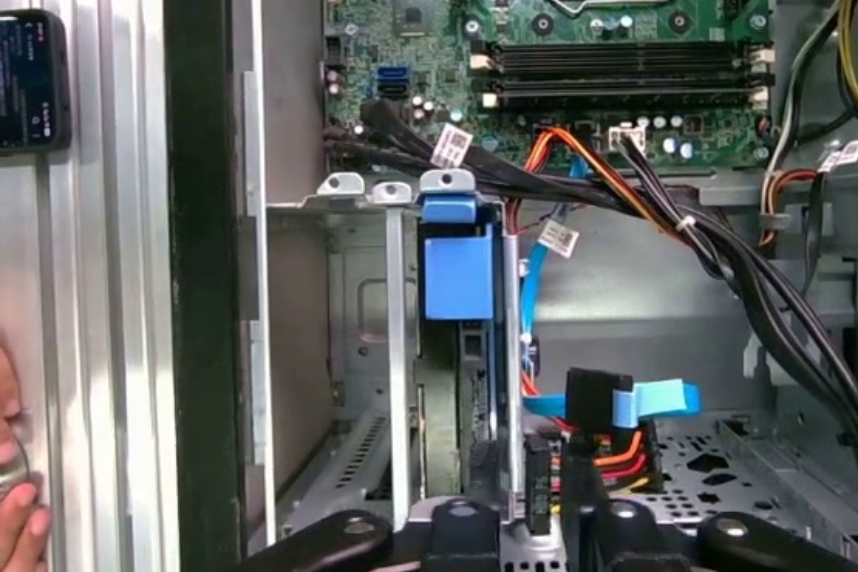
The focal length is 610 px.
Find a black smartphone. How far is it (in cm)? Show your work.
Position in the image: (36, 124)
Opposite edges: (35, 10), (35, 152)
Apparent span = 152 - 10 = 142 px
Physical span ≈ 8.0 cm
Distance = focal length × physical span / apparent span = 610 × 8.0 / 142 = 34.4 cm
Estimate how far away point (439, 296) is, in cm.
19.6
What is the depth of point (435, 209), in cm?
19.1
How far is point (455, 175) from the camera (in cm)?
19.4
